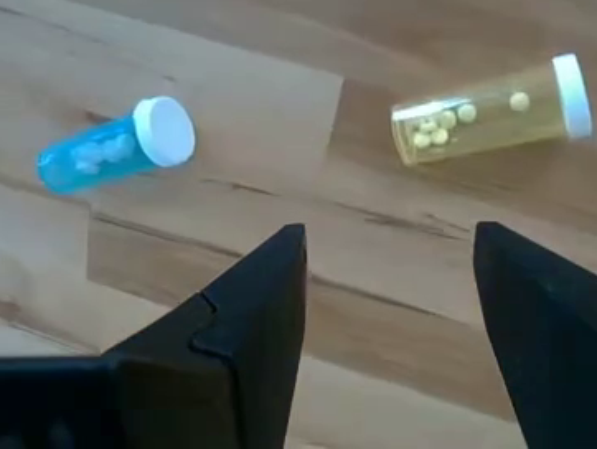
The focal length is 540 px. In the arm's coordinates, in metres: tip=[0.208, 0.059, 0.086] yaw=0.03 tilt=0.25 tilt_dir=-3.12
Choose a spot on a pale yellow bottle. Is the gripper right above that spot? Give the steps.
Pale yellow bottle: at (526, 108)
Going straight down, the gripper lands at: (444, 114)
Gap right in the picture ≈ 0.029 m
Gap up in the picture ≈ 0.003 m
Picture right, in the arm's axes = (cos(yaw), sin(yaw)) = (cos(0.03), sin(0.03)) = (1.000, 0.030)
Picture up, in the arm's axes = (-sin(yaw), cos(yaw)) = (-0.030, 1.000)
Move = gap right * picture right + gap up * picture up = 0.029 * (1.000, 0.030) + 0.003 * (-0.030, 1.000) = (0.029, 0.004) m
Goal = tip + move = (0.208, 0.059) + (0.029, 0.004) = (0.237, 0.063) m
Length of the move = sqrt(0.029^2 + 0.004^2) = 0.029 m
Lined up (within 0.02 m)? 0.029 >= 0.02, so no
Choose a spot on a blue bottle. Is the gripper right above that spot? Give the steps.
Blue bottle: at (145, 141)
Going straight down, the gripper lands at: (444, 114)
Gap right in the picture ≈ -0.106 m
Gap up in the picture ≈ -0.010 m
Picture right, in the arm's axes = (cos(yaw), sin(yaw)) = (cos(0.03), sin(0.03)) = (1.000, 0.030)
Picture up, in the arm's axes = (-sin(yaw), cos(yaw)) = (-0.030, 1.000)
Move = gap right * picture right + gap up * picture up = -0.106 * (1.000, 0.030) + (-0.010) * (-0.030, 1.000) = (-0.106, -0.013) m
Goal = tip + move = (0.208, 0.059) + (-0.106, -0.013) = (0.102, 0.046) m
Length of the move = sqrt((-0.106)^2 + (-0.013)^2) = 0.107 m
Lined up (within 0.02 m)? 0.107 >= 0.02, so no
